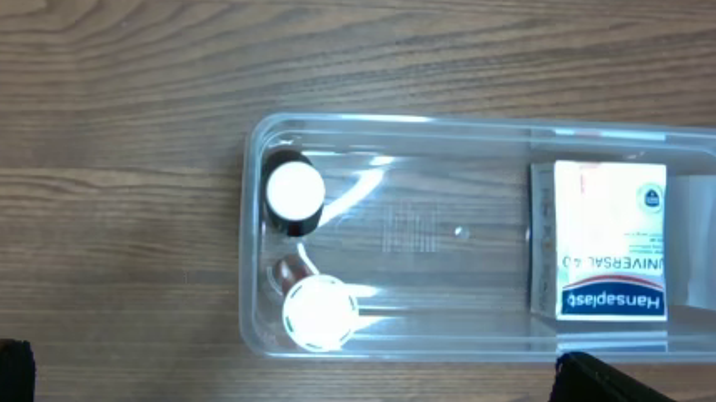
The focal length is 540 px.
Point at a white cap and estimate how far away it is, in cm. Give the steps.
Location: (319, 311)
Endpoints: (282, 313), (358, 313)
Span in pixels = 358 − 282 = 76 px
True span ≈ 3.4 cm
Distance from the camera = focal length × true span / span in pixels = 540 × 3.4 / 76 = 24.2 cm
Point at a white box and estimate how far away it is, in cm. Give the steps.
Location: (598, 281)
Endpoints: (599, 162), (599, 319)
Span in pixels = 319 − 162 = 157 px
True span ≈ 10.4 cm
Distance from the camera = focal length × true span / span in pixels = 540 × 10.4 / 157 = 35.8 cm
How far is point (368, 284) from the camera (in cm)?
38.8
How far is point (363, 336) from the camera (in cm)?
38.3
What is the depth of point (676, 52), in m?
0.423
